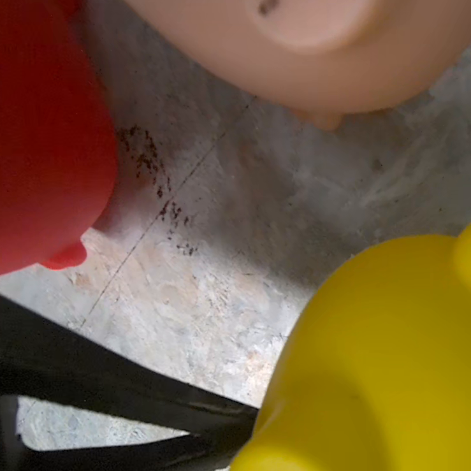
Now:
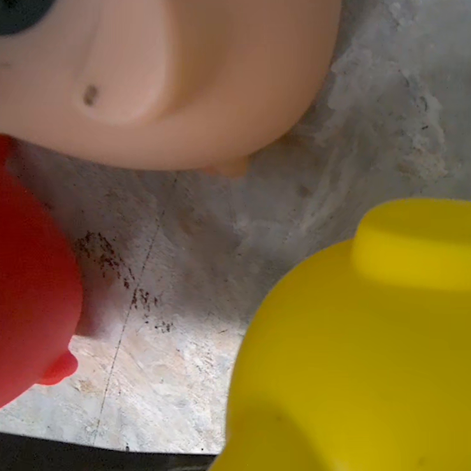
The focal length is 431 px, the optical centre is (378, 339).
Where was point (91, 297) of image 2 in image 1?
[118, 193]
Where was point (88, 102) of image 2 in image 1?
[262, 11]
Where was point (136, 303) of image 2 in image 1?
[164, 216]
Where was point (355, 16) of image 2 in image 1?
out of view
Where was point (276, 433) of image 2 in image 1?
[351, 411]
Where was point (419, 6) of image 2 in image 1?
out of view
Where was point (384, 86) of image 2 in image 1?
out of view
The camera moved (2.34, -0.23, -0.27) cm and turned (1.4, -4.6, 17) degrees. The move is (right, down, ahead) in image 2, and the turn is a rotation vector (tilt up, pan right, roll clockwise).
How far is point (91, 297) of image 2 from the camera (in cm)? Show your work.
Same point in image 1: (118, 193)
Lens distortion: small, but non-square pixels can throw off triangulation
Depth by eye: about 19.9 cm
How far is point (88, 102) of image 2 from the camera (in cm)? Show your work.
Same point in image 1: (262, 11)
Lens distortion: small, but non-square pixels can throw off triangulation
Depth by eye: about 7.5 cm
